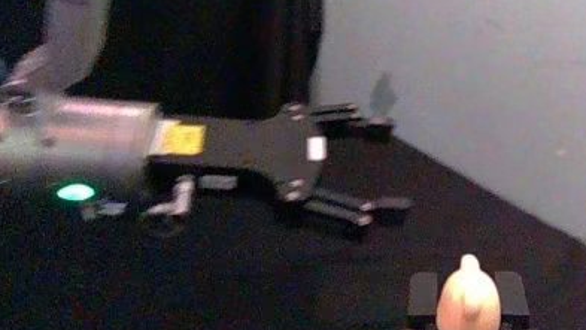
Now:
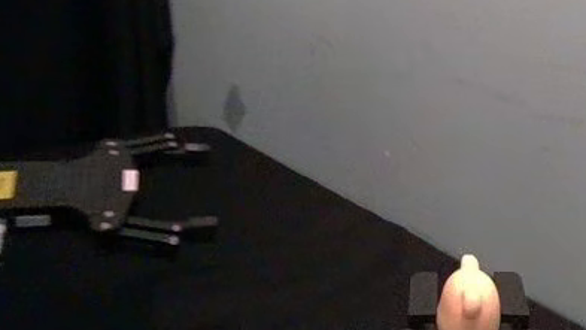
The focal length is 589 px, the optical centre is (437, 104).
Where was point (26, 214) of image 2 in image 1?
[213, 173]
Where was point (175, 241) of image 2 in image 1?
[364, 221]
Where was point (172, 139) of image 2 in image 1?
[354, 110]
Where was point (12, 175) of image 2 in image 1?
[200, 130]
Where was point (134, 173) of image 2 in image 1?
[321, 142]
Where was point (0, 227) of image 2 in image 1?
[188, 185]
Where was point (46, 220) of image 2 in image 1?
[232, 183]
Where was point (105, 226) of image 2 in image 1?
[292, 196]
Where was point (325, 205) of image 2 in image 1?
[485, 204]
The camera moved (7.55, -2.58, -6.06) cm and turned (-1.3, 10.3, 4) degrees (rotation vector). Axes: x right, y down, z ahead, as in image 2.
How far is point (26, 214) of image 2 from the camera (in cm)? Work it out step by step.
Same point in image 1: (213, 173)
Lens distortion: too large to triangulate
Depth ≈ 36.7 cm
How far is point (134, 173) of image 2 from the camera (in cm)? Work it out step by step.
Same point in image 1: (321, 142)
Lens distortion: small
With the camera's turn undone = (321, 142) rotated by (1.3, -10.3, -4) degrees = (209, 142)
Disparity in x = 209 - 134 = 75 px
Pixels from centre = 209 - 437 = -228 px
Depth = (focal length × move right - pixels from centre × move ahead) / disparity = (589 × 7.55 - (-228) × (-6.06)) / 75 = (4446.95 - 1381.68) / 75 = 3065.27 / 75 = 40.9 cm
